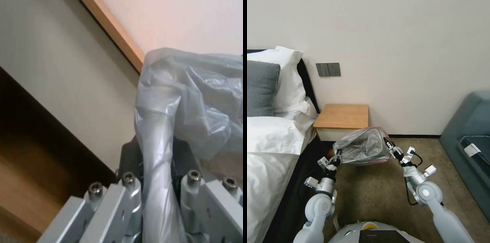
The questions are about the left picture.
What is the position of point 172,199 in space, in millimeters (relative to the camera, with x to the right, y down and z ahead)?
(30, 35, 99)

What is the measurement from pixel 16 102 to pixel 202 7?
2.126 ft

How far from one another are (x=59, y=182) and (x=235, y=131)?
0.51 metres

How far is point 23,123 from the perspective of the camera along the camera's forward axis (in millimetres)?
577

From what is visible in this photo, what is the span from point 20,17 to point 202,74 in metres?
0.27

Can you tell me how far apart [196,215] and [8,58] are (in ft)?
1.07

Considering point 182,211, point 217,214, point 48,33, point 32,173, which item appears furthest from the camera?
point 32,173

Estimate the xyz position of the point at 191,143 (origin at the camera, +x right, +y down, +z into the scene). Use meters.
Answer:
(0.060, 0.014, 0.141)

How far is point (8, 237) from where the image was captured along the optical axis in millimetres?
426

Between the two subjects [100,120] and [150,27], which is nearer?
[100,120]

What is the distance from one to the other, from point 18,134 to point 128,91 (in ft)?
1.28

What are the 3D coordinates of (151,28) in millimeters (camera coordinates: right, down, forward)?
(102, -230, 570)

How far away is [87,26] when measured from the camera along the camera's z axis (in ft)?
0.92

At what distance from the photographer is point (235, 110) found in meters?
0.13

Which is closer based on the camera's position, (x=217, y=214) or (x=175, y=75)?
(x=217, y=214)

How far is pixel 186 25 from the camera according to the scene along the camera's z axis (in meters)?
0.55

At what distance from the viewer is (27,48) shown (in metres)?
0.29

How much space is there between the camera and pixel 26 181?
0.47m

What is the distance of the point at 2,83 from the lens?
1.561ft

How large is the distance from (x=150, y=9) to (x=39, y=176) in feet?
1.65

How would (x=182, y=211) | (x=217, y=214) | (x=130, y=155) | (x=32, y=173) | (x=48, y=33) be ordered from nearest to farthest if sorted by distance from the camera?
(x=217, y=214) < (x=182, y=211) < (x=130, y=155) < (x=48, y=33) < (x=32, y=173)

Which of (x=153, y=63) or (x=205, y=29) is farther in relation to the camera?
(x=205, y=29)

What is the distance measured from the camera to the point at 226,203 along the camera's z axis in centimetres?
7.0
